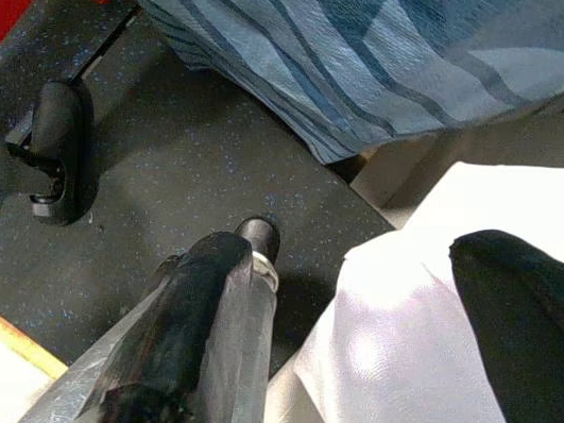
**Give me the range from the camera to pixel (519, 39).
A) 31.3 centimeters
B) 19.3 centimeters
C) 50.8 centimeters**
B) 19.3 centimeters

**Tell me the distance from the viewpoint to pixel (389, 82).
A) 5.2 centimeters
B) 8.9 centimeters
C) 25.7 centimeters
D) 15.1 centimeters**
C) 25.7 centimeters

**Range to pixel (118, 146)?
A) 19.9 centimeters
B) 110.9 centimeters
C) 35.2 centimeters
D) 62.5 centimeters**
D) 62.5 centimeters

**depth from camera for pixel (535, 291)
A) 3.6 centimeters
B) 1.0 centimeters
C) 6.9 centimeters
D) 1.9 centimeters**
C) 6.9 centimeters

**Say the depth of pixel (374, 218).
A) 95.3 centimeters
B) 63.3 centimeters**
B) 63.3 centimeters

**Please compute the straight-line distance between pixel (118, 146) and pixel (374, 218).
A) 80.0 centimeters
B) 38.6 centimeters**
B) 38.6 centimeters

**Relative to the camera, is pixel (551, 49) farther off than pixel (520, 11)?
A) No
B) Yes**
B) Yes

